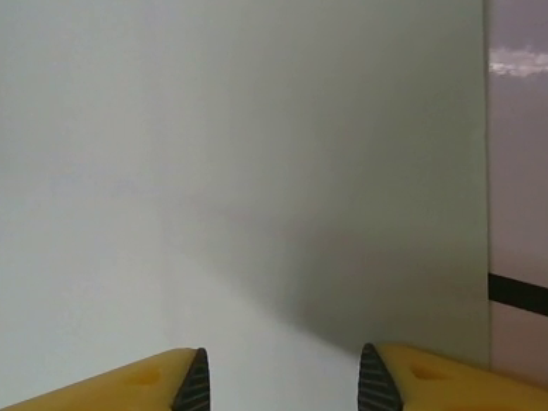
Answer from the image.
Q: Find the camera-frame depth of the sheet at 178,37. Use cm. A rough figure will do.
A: 10cm
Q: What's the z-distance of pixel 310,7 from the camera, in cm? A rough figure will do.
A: 8cm
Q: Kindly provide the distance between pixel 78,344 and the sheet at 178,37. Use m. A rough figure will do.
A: 0.10m
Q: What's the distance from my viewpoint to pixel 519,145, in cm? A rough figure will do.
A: 7cm
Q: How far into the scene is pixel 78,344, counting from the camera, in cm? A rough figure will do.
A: 16cm
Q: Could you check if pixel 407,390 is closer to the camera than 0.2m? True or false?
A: true
